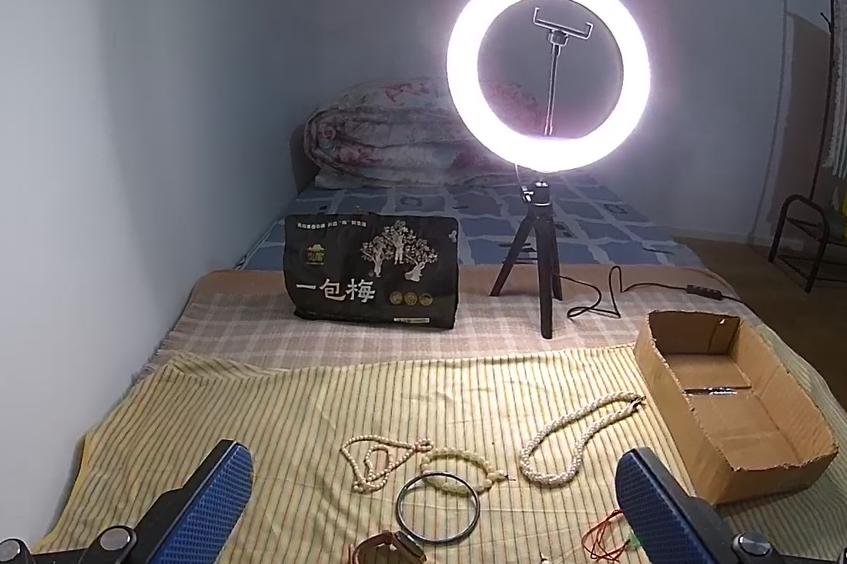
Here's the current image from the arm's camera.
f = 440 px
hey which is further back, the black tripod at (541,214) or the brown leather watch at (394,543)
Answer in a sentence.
The black tripod is deeper.

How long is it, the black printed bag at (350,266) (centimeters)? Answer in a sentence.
It's about 23.7 centimetres long.

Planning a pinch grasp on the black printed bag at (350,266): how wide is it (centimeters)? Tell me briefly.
Looks like 14.4 centimetres.

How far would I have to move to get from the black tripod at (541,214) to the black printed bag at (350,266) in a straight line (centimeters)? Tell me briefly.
roughly 26.0 centimetres

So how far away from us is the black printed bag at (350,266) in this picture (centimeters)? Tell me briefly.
About 57.0 centimetres.

